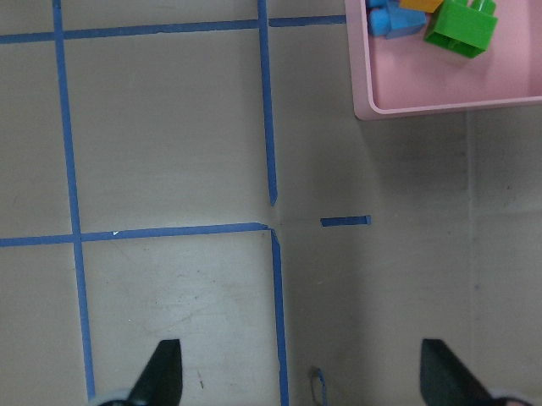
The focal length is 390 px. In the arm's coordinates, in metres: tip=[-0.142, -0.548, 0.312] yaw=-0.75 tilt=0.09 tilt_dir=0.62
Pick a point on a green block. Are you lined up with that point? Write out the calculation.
Green block: pixel (461, 29)
Going straight down, the gripper lands at: (281, 246)
Gap right in the image ~ 0.201 m
Gap up in the image ~ 0.239 m
Image right, in the arm's axes = (cos(yaw), sin(yaw)) = (cos(-0.75), sin(-0.75)) = (0.732, -0.682)
Image up, in the arm's axes = (-sin(yaw), cos(yaw)) = (0.682, 0.732)
Move = gap right * image right + gap up * image up = 0.201 * (0.732, -0.682) + 0.239 * (0.682, 0.732) = (0.310, 0.038) m
New position = tip + move = (-0.142, -0.548) + (0.310, 0.038) = (0.168, -0.510) m
Distance to move = sqrt(0.310**2 + 0.038**2) = 0.312 m
Lined up (within 0.02 m)? 0.312 >= 0.02, so no
